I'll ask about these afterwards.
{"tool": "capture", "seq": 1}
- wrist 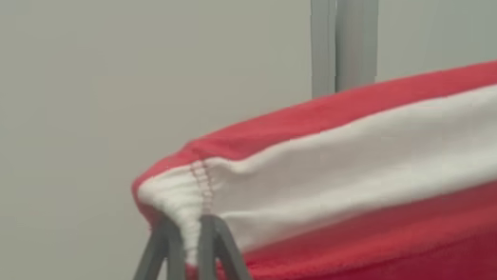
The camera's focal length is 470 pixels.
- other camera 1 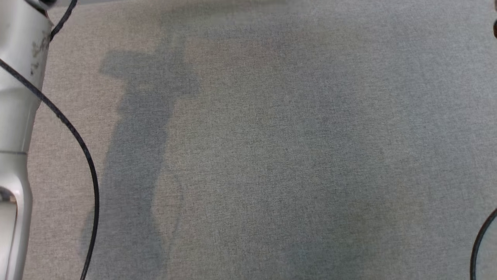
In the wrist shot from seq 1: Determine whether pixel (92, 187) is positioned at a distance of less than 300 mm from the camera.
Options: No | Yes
No
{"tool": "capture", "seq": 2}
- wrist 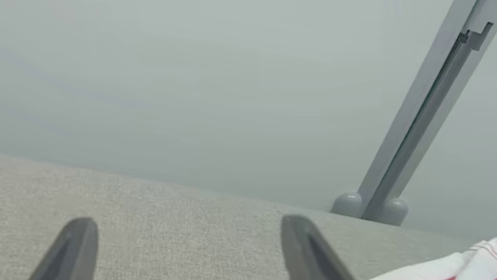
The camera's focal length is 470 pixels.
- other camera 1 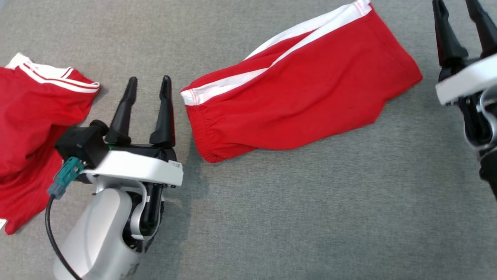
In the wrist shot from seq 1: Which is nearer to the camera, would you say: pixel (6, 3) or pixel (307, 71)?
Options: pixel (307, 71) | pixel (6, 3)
pixel (6, 3)
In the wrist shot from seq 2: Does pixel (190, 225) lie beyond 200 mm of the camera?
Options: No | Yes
Yes
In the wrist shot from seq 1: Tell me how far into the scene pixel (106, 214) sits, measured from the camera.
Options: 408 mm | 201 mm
408 mm
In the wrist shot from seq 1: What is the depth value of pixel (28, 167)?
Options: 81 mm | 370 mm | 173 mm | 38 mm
370 mm
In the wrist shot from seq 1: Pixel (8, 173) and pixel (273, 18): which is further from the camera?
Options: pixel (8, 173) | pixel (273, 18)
pixel (273, 18)
